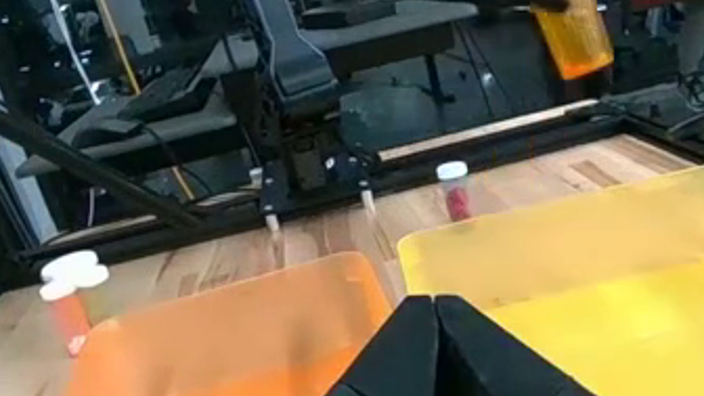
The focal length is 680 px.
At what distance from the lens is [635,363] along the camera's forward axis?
297 millimetres

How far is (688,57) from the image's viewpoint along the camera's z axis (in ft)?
9.475

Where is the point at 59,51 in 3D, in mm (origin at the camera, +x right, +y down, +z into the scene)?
(-1560, -785, 3720)

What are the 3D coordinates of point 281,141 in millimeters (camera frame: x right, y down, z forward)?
(-75, -61, 745)

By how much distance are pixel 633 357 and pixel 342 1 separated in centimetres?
105.2

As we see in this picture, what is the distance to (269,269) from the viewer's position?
0.638 meters

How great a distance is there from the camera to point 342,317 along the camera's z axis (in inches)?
18.27

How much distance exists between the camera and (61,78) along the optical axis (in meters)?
3.751

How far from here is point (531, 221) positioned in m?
0.459

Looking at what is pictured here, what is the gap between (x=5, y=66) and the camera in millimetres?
3649

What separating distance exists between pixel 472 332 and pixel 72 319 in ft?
1.705

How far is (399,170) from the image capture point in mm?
781

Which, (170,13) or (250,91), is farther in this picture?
(170,13)

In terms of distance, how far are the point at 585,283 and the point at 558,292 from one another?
0.78 inches

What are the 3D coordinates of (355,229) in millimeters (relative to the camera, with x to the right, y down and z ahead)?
(4, 31, 679)

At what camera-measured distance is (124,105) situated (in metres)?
1.294

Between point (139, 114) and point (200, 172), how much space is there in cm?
17.3

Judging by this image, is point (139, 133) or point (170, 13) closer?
point (139, 133)

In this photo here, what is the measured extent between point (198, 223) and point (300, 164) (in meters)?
0.127

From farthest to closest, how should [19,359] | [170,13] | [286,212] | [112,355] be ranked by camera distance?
1. [170,13]
2. [286,212]
3. [19,359]
4. [112,355]

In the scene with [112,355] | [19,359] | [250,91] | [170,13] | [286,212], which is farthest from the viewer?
[170,13]

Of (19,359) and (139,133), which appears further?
(139,133)

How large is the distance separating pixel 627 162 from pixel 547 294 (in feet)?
0.895
